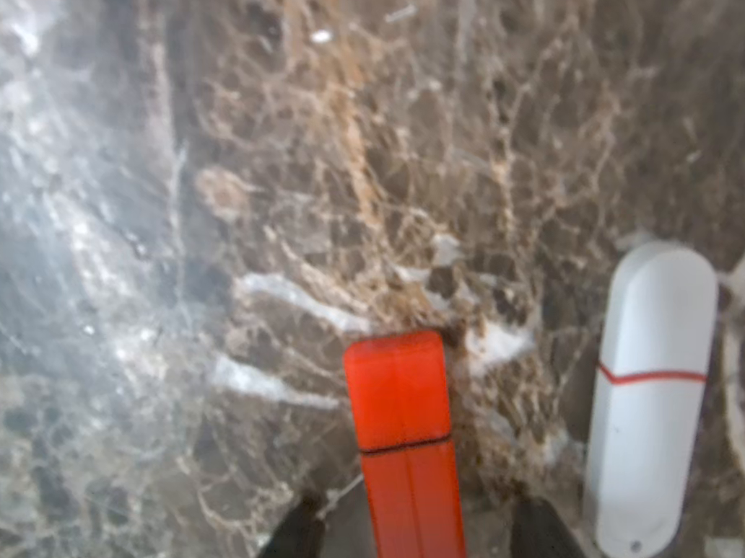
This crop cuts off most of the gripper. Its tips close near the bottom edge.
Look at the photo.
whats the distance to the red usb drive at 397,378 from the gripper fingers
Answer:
0.033 meters
